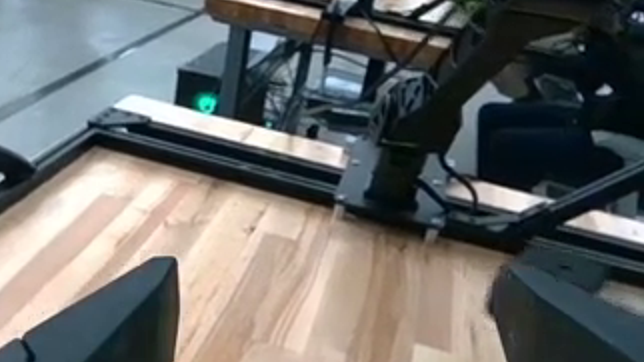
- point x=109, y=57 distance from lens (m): 3.619
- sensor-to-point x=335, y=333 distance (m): 0.553
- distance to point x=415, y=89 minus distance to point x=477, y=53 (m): 0.122
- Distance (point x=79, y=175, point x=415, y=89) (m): 0.376
